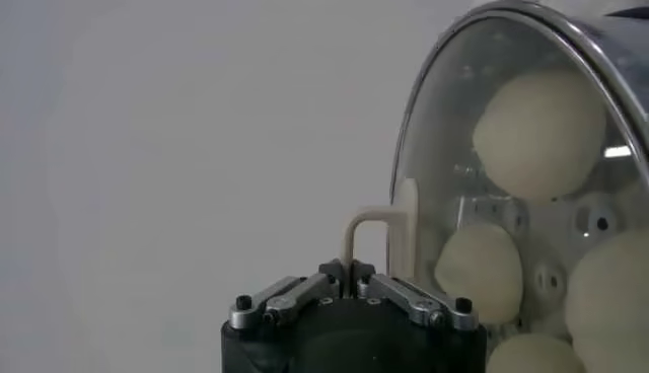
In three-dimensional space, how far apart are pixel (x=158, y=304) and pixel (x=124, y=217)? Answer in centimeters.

13.8 cm.

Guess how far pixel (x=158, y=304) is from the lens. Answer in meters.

0.486 m.

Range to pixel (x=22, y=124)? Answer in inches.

19.3 in.

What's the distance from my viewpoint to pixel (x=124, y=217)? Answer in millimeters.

488 mm.

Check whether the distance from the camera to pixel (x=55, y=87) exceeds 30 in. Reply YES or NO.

NO.

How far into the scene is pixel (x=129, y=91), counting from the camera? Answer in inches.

19.4 in.

